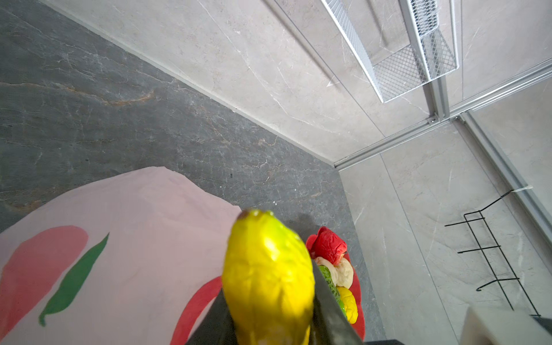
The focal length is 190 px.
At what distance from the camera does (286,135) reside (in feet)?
2.20

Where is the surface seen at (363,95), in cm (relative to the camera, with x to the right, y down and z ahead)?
(25.7, -18.8, 56.9)

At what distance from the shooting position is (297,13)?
0.36 m

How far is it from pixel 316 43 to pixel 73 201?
0.47 meters

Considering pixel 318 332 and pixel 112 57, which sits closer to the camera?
pixel 318 332

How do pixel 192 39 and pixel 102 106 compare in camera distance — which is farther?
pixel 192 39

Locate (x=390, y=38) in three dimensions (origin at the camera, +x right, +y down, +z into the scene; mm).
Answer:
(254, -258, 426)

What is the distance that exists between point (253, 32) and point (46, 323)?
0.45 meters

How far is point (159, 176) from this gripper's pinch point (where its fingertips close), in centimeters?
26.8

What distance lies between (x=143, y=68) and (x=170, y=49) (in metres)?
0.07

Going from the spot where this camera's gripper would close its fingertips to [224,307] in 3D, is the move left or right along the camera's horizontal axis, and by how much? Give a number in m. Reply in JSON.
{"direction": "left", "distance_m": 0.017}

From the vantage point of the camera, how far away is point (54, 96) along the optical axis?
0.24 metres

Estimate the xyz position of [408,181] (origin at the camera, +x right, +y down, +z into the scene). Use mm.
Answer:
(511, 65, 742)

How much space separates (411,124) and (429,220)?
334 millimetres

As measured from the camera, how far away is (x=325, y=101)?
0.56 m

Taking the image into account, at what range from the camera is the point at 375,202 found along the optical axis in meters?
0.81

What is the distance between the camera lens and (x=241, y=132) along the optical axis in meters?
0.48

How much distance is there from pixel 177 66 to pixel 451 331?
39.60 inches

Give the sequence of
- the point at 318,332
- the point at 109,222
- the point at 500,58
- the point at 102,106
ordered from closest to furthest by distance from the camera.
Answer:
the point at 318,332, the point at 109,222, the point at 102,106, the point at 500,58

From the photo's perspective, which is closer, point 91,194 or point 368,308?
point 91,194

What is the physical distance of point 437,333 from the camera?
1.977ft

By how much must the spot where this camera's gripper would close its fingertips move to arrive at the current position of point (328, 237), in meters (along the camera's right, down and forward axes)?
(0.127, 0.114, 0.371)

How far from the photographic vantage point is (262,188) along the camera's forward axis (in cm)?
46.0

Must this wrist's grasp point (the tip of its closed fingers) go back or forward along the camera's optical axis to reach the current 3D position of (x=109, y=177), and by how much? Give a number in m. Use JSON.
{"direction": "forward", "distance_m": 0.156}

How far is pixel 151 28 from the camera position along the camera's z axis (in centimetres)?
34.2

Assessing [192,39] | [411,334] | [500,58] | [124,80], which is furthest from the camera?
[411,334]

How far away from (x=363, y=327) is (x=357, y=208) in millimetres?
456
